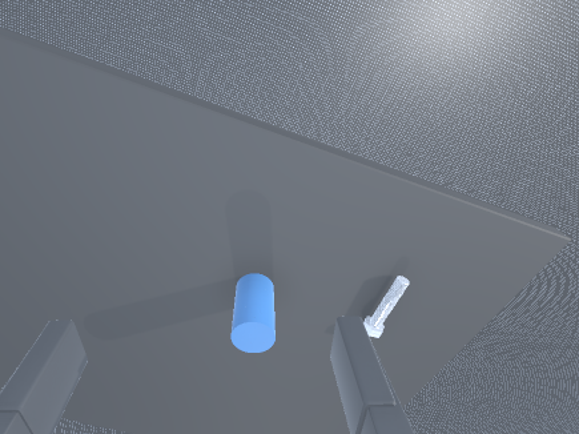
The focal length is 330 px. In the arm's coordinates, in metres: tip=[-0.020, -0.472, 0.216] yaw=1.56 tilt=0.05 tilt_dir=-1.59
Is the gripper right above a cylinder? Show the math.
Cylinder: at (253, 314)
Spot straight below the gripper: (246, 132)
Error right in the picture ≈ 0.008 m
Error up in the picture ≈ -0.180 m
Picture right, in the arm's axes = (cos(yaw), sin(yaw)) = (cos(1.56), sin(1.56)) = (0.011, 1.000)
Picture up, in the arm's axes = (-sin(yaw), cos(yaw)) = (-1.000, 0.011)
Move = error right × picture right + error up × picture up = 0.008 × (0.011, 1.000) + (-0.180) × (-1.000, 0.011) = (0.180, 0.006) m
New position = tip + move = (-0.020, -0.472) + (0.180, 0.006) = (0.160, -0.466) m
Distance to move = √(0.180² + 0.006²) = 0.180 m
Lined up (within 0.02 m)? 0.180 ≥ 0.02, so no
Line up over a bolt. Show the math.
Bolt: at (385, 308)
Spot straight below the gripper: (246, 132)
Error right in the picture ≈ 0.175 m
Error up in the picture ≈ -0.219 m
Picture right, in the arm's axes = (cos(yaw), sin(yaw)) = (cos(1.56), sin(1.56)) = (0.011, 1.000)
Picture up, in the arm's axes = (-sin(yaw), cos(yaw)) = (-1.000, 0.011)
Move = error right × picture right + error up × picture up = 0.175 × (0.011, 1.000) + (-0.219) × (-1.000, 0.011) = (0.221, 0.173) m
New position = tip + move = (-0.020, -0.472) + (0.221, 0.173) = (0.201, -0.299) m
Distance to move = √(0.221² + 0.173²) = 0.281 m
Lined up before the move (within 0.02 m)? 0.281 ≥ 0.02, so no
